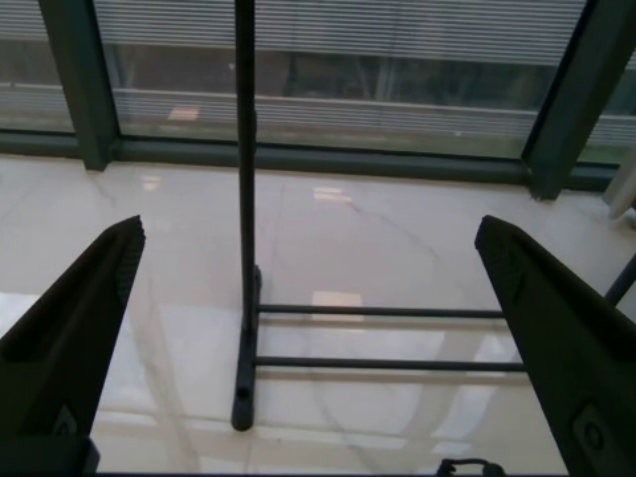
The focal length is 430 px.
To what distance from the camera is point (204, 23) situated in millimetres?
1231

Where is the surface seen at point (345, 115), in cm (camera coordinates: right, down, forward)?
(8.5, -39.9, 142.4)

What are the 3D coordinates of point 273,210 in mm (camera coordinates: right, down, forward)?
(-133, -83, 1268)

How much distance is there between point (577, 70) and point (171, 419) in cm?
138.4

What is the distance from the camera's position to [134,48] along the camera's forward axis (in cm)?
126.6

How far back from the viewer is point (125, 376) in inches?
32.06

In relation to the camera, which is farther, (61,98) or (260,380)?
(61,98)

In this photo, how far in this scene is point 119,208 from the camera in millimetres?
1212

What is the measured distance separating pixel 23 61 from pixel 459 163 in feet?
4.731

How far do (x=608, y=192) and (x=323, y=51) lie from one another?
973 millimetres

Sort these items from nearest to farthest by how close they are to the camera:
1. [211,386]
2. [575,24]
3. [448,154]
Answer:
[211,386], [575,24], [448,154]

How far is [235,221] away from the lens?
121.0 centimetres

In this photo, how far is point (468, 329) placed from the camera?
0.999m

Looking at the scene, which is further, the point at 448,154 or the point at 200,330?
the point at 448,154

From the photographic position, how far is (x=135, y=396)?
0.787m

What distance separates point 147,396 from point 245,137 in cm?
53.8

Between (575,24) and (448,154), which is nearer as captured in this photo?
(575,24)

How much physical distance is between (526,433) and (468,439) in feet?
0.368

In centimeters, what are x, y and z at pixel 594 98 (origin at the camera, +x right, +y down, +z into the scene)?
(75.0, -38.3, 126.1)

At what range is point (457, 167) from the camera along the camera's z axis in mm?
1460

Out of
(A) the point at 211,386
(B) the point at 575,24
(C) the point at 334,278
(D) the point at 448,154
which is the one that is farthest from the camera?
(D) the point at 448,154

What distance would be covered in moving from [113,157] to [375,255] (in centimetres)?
92.7

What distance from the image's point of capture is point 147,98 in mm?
1360
